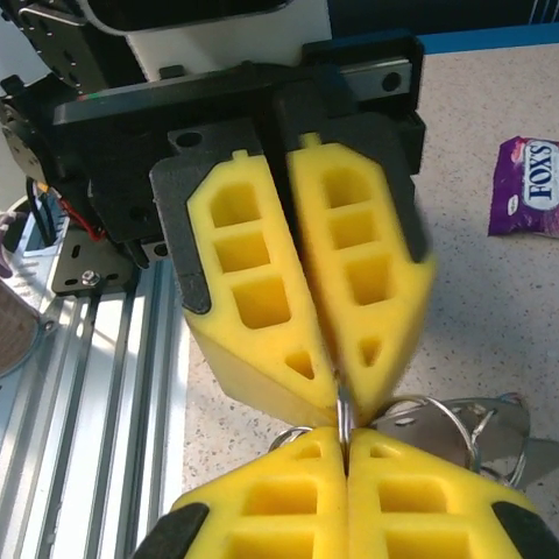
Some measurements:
the purple snack packet distance along gripper axis	34.6 cm.
lateral correction for the purple snack packet	Right.
